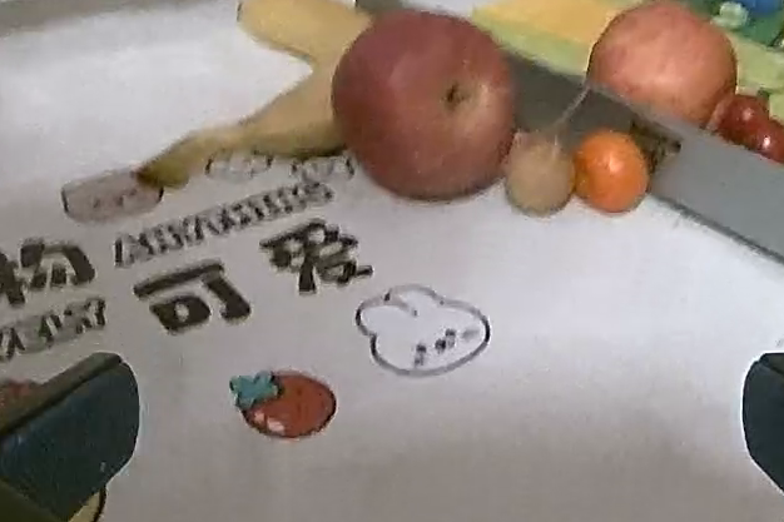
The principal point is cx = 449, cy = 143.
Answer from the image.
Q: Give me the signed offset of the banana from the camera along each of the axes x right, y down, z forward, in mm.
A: (-70, -5, 366)
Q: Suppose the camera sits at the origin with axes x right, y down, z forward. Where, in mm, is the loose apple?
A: (-5, -12, 327)
